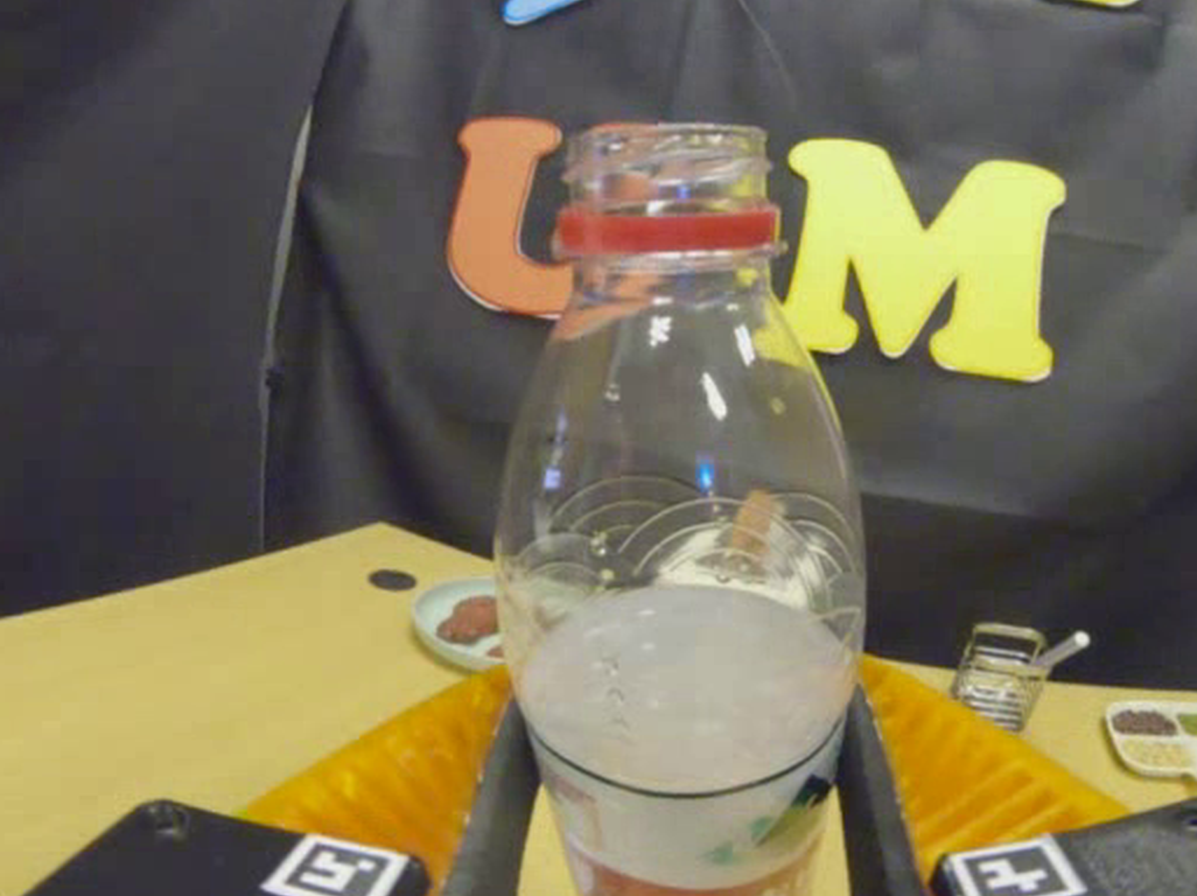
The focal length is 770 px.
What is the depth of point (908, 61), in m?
0.894
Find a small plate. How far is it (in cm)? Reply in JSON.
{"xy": [444, 596], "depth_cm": 73.7}
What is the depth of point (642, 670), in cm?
9.5
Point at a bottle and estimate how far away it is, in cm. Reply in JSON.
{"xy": [673, 542], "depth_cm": 9.5}
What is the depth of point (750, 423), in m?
0.098
